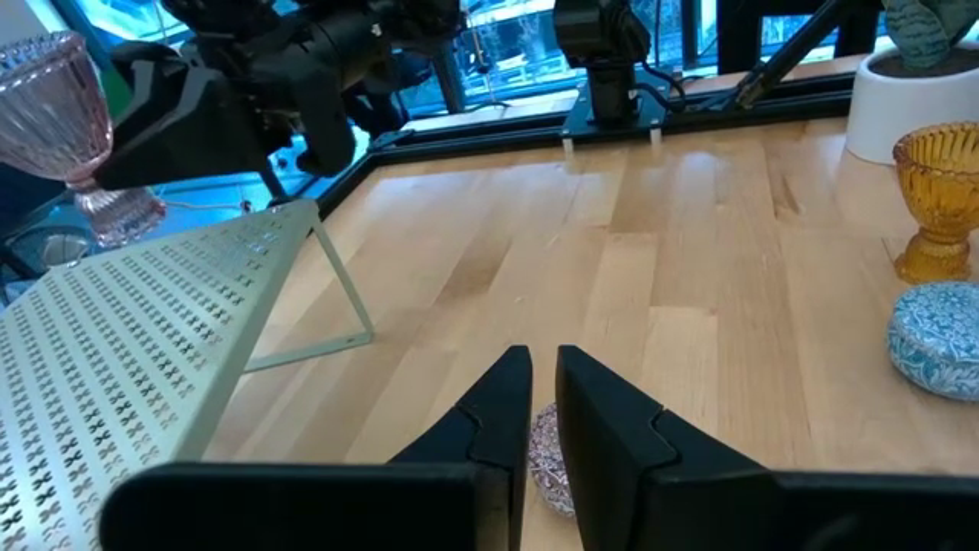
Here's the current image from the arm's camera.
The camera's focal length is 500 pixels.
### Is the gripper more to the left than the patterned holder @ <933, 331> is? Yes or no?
yes

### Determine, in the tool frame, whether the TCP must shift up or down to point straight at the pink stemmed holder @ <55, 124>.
up

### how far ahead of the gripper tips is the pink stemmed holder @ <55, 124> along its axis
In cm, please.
13.0 centimetres

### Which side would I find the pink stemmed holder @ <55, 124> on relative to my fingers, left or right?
left

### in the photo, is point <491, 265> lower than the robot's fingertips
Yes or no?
no

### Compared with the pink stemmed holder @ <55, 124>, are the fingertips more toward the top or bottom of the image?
bottom

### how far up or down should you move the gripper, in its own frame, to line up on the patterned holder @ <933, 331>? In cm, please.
5.8 centimetres down

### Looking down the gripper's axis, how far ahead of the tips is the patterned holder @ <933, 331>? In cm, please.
13.9 centimetres

